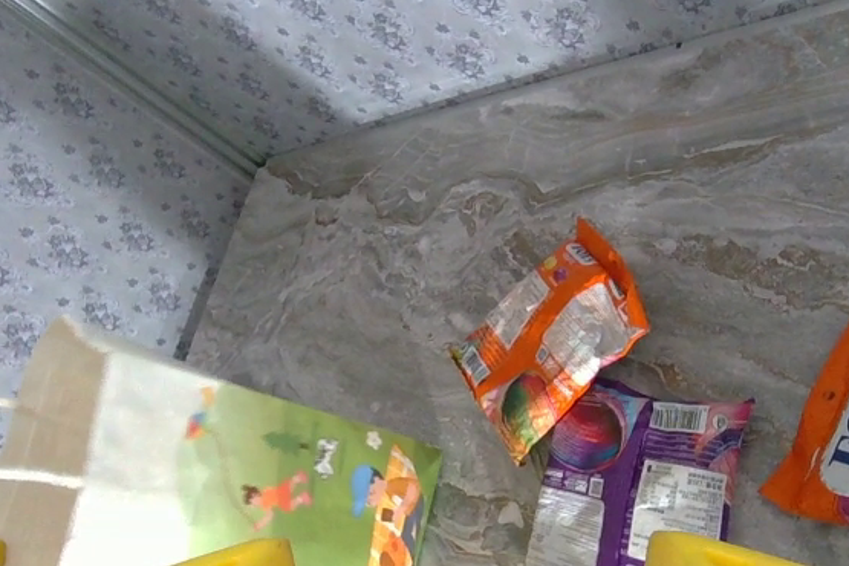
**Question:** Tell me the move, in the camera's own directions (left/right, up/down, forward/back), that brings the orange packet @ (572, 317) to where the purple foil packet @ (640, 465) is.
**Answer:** Right: 3.3 centimeters, down: 9.4 centimeters and back: 5.0 centimeters.

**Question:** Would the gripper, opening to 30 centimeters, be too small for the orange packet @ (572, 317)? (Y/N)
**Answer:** N.

